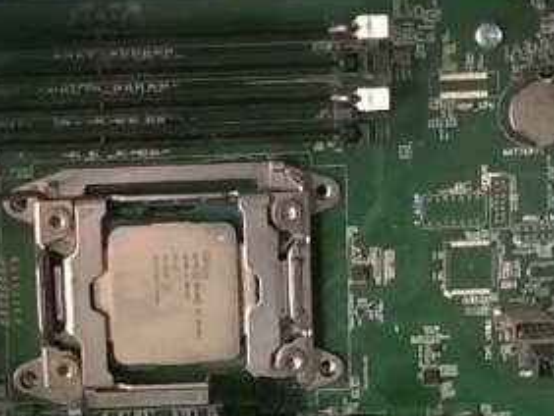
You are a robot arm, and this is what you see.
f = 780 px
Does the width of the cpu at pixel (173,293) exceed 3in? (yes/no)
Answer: no
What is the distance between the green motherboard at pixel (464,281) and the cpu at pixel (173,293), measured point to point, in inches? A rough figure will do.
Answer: 4in
